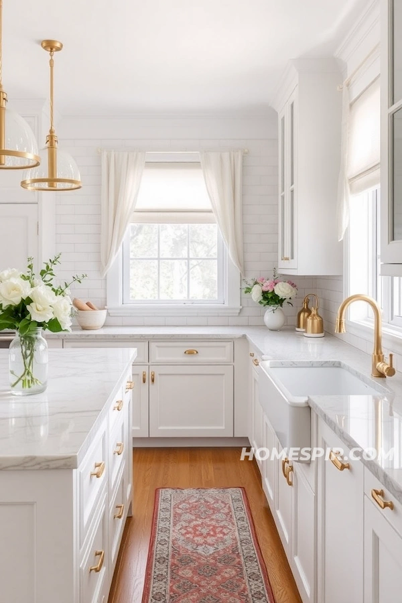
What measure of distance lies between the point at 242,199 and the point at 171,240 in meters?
0.71

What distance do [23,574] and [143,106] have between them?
369 cm

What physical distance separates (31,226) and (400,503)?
3.61 metres

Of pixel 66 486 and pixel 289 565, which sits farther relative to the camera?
pixel 289 565

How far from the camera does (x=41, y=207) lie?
13.4 feet

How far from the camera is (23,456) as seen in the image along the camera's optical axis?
1.29m

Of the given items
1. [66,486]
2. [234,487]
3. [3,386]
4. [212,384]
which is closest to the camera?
[66,486]

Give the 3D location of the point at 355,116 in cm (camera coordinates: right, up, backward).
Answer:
(89, 107, -302)

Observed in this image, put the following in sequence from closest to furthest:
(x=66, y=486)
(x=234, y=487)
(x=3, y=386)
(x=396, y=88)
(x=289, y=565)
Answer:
(x=66, y=486), (x=396, y=88), (x=3, y=386), (x=289, y=565), (x=234, y=487)

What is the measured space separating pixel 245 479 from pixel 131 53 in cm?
284

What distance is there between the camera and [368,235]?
321cm

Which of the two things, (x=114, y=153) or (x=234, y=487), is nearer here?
(x=234, y=487)

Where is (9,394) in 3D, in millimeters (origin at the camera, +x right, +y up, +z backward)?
(-696, -339, -1895)

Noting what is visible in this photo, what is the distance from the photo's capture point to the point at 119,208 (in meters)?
4.38

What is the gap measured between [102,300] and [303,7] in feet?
9.04

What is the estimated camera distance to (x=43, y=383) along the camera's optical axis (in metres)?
1.93

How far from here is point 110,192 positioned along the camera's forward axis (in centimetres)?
439

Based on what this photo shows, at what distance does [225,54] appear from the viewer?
3.26 meters

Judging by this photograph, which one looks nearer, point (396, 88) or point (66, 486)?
point (66, 486)

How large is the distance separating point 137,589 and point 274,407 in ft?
3.34

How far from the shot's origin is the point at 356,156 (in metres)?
2.97

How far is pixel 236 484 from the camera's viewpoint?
3.44 metres

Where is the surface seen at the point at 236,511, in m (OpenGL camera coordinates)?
(0.20, -1.22, -3.03)
